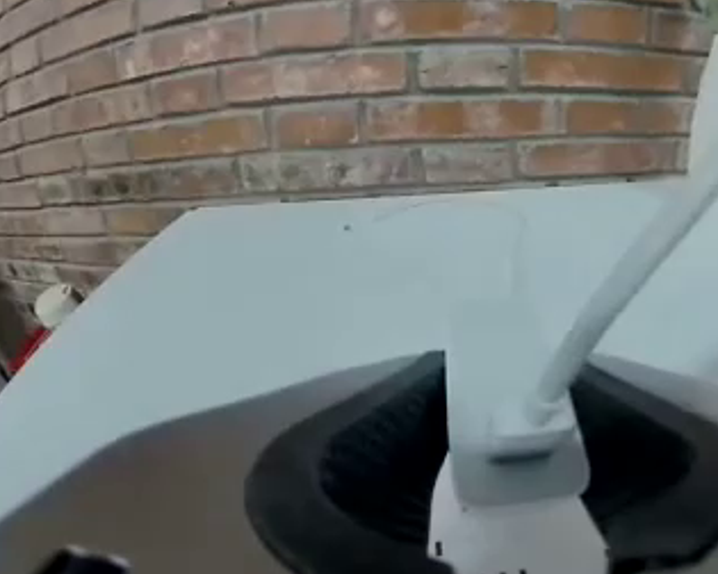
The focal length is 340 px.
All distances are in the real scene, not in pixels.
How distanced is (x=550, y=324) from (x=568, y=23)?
1.120 ft

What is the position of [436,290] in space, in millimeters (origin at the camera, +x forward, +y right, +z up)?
(285, 62, -4)

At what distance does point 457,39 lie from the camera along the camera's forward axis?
1.011 ft

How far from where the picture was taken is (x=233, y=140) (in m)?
0.449

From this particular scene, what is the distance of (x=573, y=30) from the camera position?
26.2cm

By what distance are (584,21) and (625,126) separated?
0.151 meters

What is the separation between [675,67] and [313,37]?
0.467 metres

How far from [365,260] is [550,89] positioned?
29.2 cm

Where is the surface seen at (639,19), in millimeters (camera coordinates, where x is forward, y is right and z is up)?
(226, 309, 308)

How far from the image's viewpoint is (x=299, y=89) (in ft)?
1.275

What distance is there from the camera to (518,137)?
1.179 feet

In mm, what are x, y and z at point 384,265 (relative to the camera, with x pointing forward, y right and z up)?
(327, 22, 19)

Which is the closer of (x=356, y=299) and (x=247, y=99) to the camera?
(x=356, y=299)

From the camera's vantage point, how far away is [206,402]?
246 millimetres

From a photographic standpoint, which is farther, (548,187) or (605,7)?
(548,187)

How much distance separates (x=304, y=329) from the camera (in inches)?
11.16

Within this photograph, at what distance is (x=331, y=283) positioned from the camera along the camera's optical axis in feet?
1.058

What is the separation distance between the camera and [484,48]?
1.005ft

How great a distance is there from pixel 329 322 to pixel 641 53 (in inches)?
18.09

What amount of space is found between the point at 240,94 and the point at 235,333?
297 millimetres
